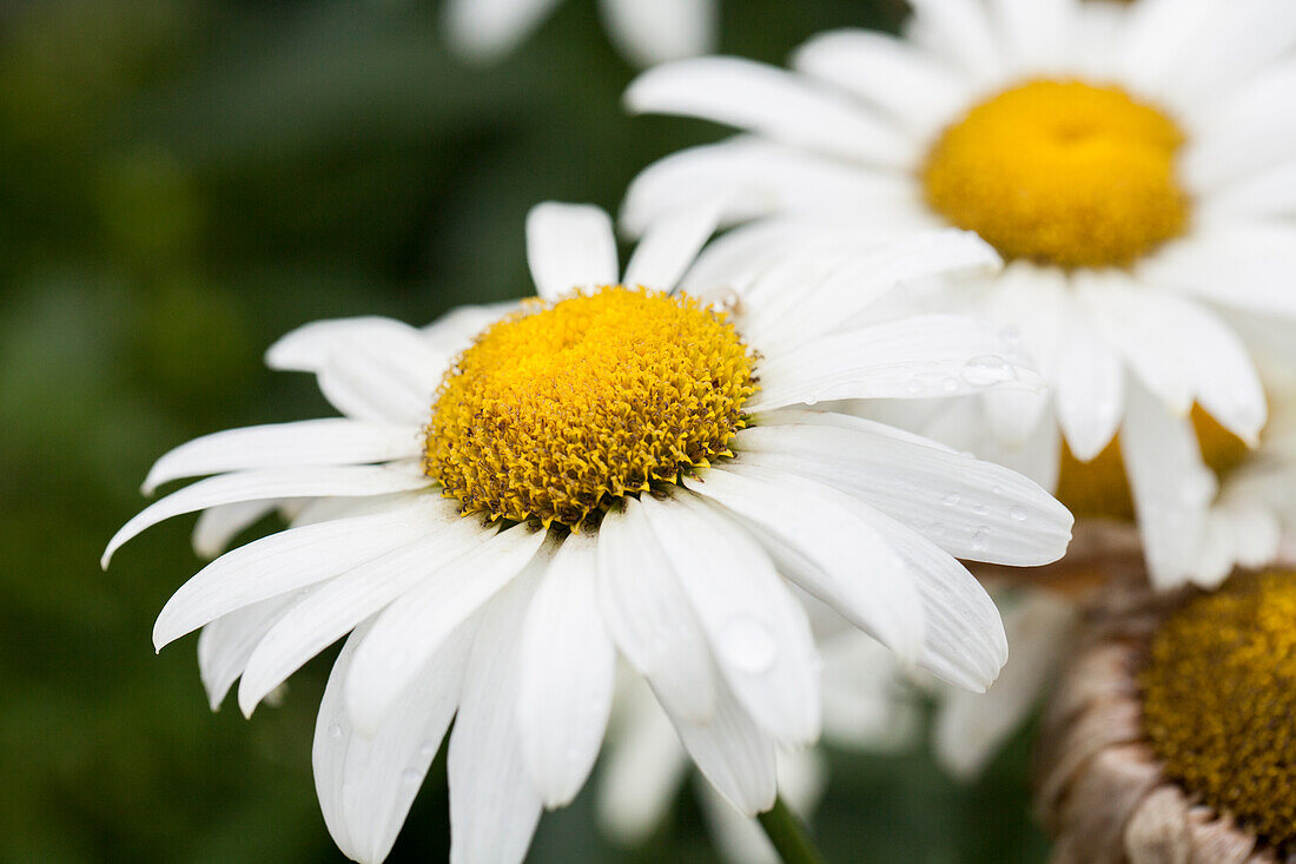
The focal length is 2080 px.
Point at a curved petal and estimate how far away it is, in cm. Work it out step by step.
Pixel: (918, 487)
Edge pixels: (744, 429), (1068, 541)
Size in pixels = sqrt((1068 - 744)^2 + (541 - 429)^2) = 343 px
Physical size ≈ 2.6 cm
Distance from the camera = focal length * physical size / size in pixels = 2080 * 2.6 / 343 = 15.8 cm
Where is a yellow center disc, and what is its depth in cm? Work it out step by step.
Pixel: (587, 404)
Edge pixels: (424, 462), (748, 350)
Size in pixels = sqrt((748 - 424)^2 + (462 - 350)^2) = 343 px
Physical size ≈ 2.8 cm
Distance from the camera = focal length * physical size / size in pixels = 2080 * 2.8 / 343 = 17.0 cm
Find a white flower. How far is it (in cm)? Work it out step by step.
Pixel: (597, 528)
Edge pixels: (157, 626), (1032, 378)
Size in pixels = sqrt((1032 - 157)^2 + (626 - 378)^2) = 909 px
Physical size ≈ 6.9 cm
Distance from the camera = focal length * physical size / size in pixels = 2080 * 6.9 / 909 = 15.8 cm
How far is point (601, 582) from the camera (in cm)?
15.3
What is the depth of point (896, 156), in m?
0.221
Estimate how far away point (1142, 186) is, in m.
0.201
